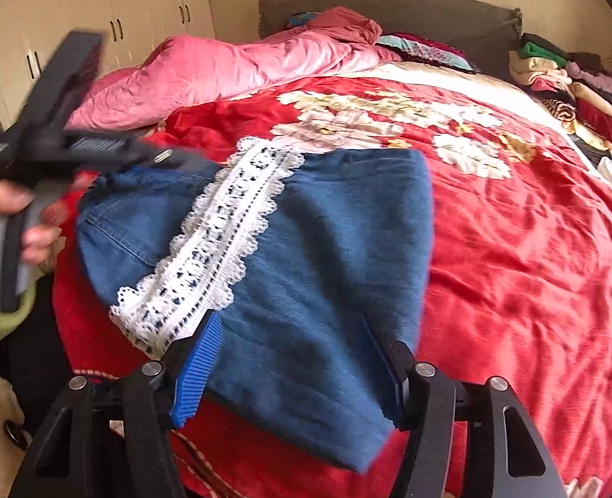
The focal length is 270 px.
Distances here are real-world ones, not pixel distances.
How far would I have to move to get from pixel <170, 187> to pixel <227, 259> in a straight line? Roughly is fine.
About 127mm apart.

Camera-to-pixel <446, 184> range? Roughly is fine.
Looks like 234mm.

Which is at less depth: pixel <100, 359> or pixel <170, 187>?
Pixel <100, 359>, I think.

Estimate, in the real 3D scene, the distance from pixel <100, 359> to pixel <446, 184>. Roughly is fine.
Looks like 354mm.

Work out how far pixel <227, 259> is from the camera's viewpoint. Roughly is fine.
That's 171mm.

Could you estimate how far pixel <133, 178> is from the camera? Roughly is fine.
Depth: 227mm.

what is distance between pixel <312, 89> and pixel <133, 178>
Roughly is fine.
Approximately 421mm.

